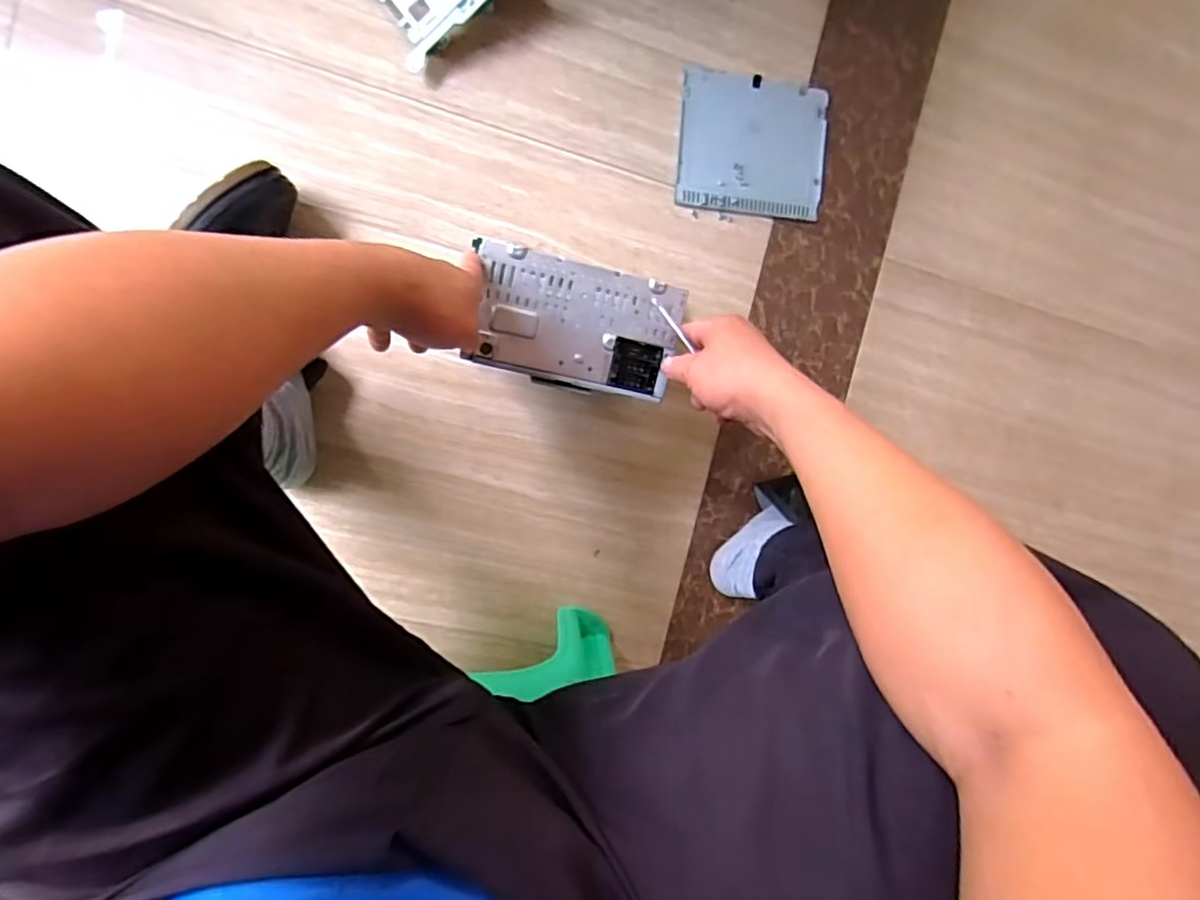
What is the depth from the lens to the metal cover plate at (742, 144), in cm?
73.8
